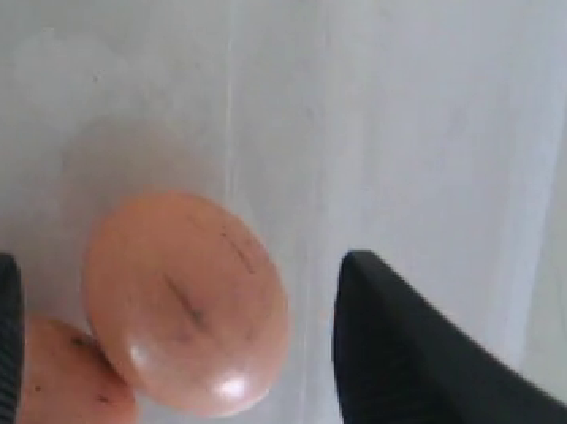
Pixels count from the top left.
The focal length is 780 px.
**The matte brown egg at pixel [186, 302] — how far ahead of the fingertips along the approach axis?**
approx. 38 mm

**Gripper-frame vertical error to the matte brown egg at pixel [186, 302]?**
26 mm down

